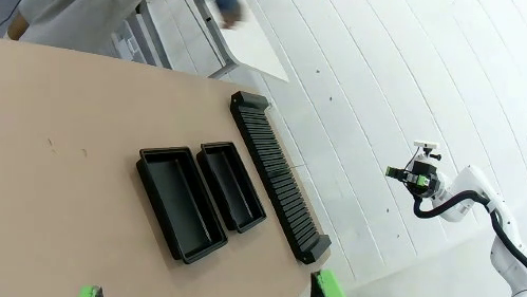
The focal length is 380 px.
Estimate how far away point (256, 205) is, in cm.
82.2
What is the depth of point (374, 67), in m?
1.845
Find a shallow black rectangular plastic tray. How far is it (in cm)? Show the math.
Pixel: (188, 218)
Endpoints: (159, 149), (203, 256)
Size in pixels = √((203 - 159)² + (256 - 149)²) = 116 px
Real size ≈ 18.6 cm
Distance from the camera = focal length × real size / size in pixels = 380 × 18.6 / 116 = 60.9 cm
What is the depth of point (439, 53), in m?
1.653
